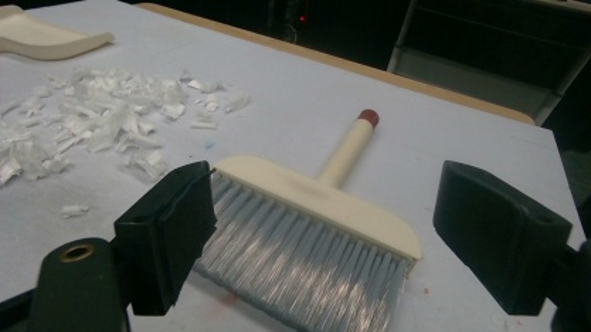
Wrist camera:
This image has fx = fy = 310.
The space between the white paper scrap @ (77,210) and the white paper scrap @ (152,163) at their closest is 5 centimeters.
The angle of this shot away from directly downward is 51 deg.
